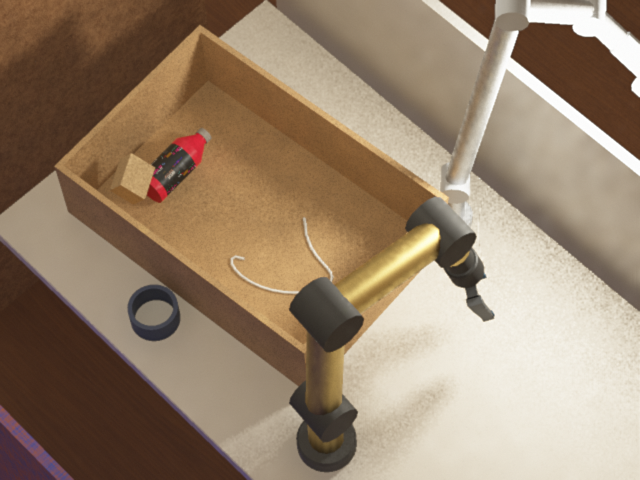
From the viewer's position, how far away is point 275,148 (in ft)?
12.853

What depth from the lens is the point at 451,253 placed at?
3345 mm

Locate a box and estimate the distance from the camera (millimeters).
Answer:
(132, 179), 3761 millimeters

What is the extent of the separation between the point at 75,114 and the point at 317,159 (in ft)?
2.156

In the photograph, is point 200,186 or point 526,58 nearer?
point 200,186

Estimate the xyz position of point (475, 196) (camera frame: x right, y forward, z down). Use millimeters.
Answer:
(294, 3853, -82)

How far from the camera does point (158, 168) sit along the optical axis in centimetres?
383.0

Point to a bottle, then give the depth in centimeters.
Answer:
(176,164), 383.7 centimeters

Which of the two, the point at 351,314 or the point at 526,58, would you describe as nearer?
the point at 351,314

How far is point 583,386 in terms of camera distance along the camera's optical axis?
3655 mm

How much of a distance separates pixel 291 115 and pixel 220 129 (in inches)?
6.78

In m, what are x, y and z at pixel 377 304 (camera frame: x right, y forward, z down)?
(0.104, 3.689, 0.117)

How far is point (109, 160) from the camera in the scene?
385.8cm

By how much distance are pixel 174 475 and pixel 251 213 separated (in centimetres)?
81.5

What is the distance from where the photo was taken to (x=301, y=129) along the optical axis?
3.859 metres

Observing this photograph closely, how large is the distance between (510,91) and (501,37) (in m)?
0.367

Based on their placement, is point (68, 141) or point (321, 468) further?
point (68, 141)

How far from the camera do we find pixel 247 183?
152.85 inches

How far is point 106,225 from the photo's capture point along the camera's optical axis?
3766 mm
